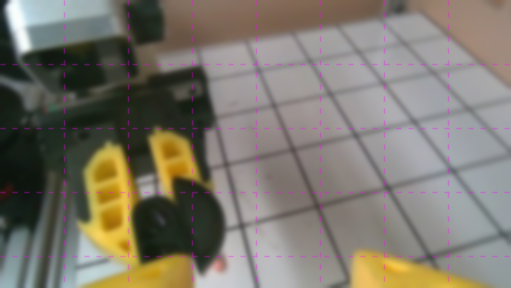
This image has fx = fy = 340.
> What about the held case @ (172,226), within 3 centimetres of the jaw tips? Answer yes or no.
no
